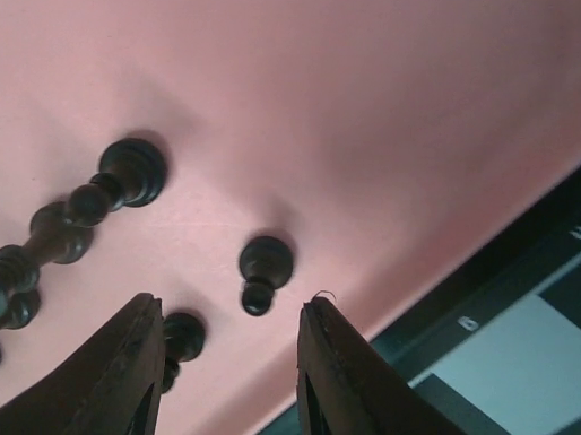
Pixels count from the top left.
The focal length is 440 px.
- camera range to the small black pawn seen at (x=266, y=259): 120 mm
- required jaw opening for the small black pawn seen at (x=266, y=259): 13 mm
- the dark pawn seen at (x=130, y=180) camera range: 114 mm
